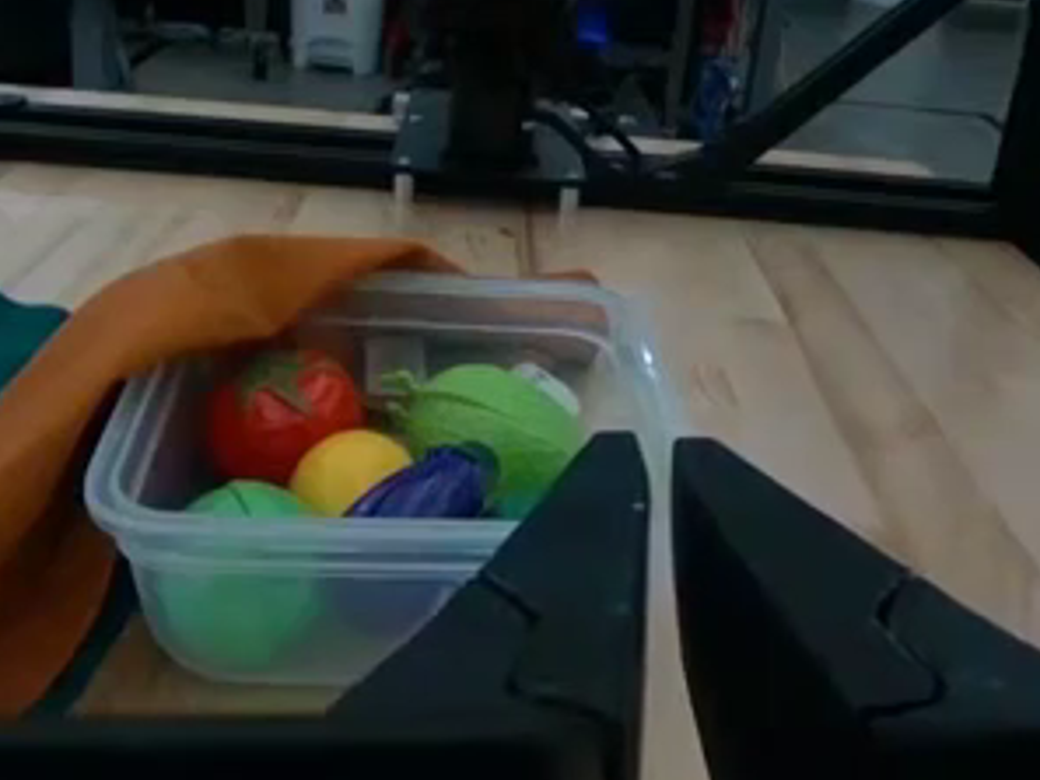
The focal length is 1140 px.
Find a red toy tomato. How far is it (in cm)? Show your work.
Location: (288, 400)
Opposite edges: (215, 463), (342, 364)
Apparent size = sqrt((342 - 215)^2 + (463 - 364)^2) = 161 px
True size: about 5.4 cm
Depth = focal length * true size / apparent size = 1140 * 5.4 / 161 = 38.2 cm
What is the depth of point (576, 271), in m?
0.650
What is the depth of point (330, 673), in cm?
31.4
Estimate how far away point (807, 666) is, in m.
0.067
